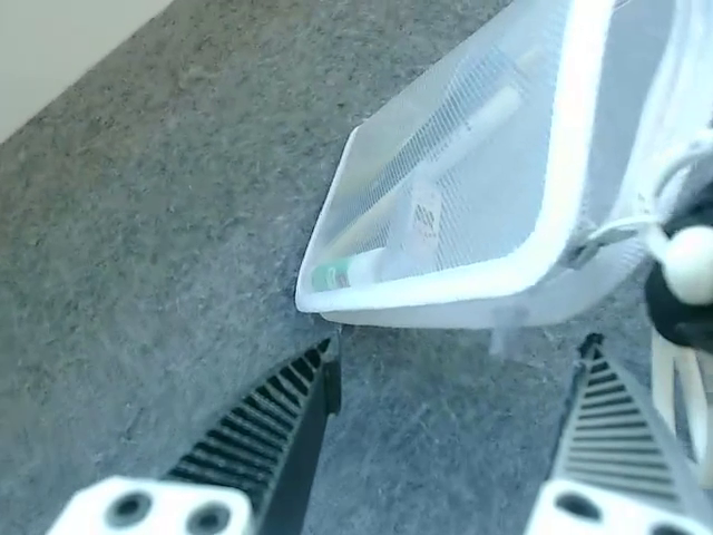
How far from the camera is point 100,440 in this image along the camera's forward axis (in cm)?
29.8

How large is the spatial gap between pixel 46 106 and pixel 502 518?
0.435 meters

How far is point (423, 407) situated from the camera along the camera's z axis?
0.851ft

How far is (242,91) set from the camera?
35.6 cm

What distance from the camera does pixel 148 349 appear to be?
12.17 inches

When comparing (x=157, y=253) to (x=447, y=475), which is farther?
(x=157, y=253)

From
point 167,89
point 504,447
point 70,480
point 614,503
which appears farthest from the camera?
point 167,89

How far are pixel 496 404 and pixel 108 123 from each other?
0.335m

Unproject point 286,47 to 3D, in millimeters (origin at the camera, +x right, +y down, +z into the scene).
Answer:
(-50, -158, 360)

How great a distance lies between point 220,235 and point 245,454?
0.250 metres

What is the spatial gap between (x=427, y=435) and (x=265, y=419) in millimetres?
176

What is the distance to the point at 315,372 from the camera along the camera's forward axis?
11.3 cm

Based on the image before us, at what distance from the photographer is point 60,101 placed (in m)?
0.401

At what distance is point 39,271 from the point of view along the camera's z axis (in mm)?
351

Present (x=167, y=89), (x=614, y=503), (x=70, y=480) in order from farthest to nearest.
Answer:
(x=167, y=89) → (x=70, y=480) → (x=614, y=503)

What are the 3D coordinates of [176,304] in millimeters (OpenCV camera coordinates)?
(-112, 22, 314)

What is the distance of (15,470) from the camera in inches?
12.07

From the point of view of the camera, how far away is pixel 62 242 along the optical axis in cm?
35.4

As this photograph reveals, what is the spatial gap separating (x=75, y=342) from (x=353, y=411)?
7.48 inches

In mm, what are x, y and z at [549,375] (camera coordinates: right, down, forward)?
(96, 52, 249)

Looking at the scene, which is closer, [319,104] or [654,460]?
[654,460]

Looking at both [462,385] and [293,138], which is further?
[293,138]

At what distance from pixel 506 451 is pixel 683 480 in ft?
0.580
